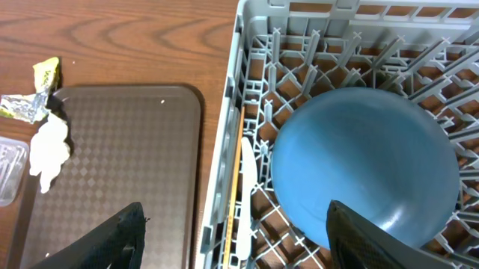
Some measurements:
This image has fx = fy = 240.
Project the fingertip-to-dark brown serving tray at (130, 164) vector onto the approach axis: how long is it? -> Still 27.5 centimeters.
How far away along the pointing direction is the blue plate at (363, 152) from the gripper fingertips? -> 13.9 centimeters forward.
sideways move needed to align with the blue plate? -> Maybe 12.4 centimeters to the right.
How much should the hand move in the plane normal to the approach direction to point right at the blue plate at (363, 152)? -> Go 12.4 centimeters to the right and 4.5 centimeters down.
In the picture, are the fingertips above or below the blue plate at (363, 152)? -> The fingertips appear below the blue plate at (363, 152) in the picture.
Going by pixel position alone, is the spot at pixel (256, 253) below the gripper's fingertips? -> Yes.
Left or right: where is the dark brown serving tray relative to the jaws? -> Left, as far as I can tell.
